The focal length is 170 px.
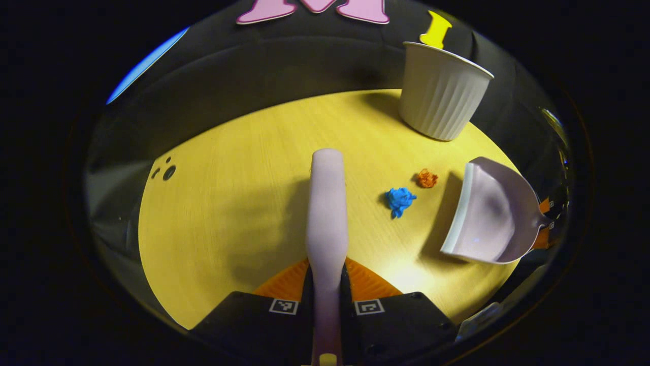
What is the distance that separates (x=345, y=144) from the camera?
0.907 feet

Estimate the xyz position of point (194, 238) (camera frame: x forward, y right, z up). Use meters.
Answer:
(0.186, -0.209, -0.094)

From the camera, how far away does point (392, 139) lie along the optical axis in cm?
28.2

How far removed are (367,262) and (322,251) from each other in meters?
0.094

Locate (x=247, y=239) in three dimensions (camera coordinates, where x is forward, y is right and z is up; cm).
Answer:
(19.1, -10.4, -8.0)

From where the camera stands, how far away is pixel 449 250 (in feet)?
0.533

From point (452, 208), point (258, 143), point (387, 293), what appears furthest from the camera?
point (258, 143)

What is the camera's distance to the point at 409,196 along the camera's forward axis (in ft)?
0.677

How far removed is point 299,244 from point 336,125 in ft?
0.839

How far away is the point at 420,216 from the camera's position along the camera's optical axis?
0.653 feet

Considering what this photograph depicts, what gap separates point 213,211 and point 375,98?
19.14 inches

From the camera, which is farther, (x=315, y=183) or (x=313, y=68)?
(x=313, y=68)

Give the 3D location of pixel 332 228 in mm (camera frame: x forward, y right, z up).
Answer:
(122, 6, -37)

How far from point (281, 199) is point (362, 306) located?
0.185 meters

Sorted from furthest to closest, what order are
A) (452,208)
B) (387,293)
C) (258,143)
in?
1. (258,143)
2. (452,208)
3. (387,293)

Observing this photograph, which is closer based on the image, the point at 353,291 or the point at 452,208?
the point at 353,291

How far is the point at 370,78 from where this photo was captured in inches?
14.16

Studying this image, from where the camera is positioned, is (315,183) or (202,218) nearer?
(315,183)

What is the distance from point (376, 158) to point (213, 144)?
34.6 centimetres

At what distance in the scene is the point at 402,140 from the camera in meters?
0.282

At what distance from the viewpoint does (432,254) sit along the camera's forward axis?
0.169 m

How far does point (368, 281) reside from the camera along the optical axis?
0.098 m

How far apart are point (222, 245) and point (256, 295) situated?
15.6cm
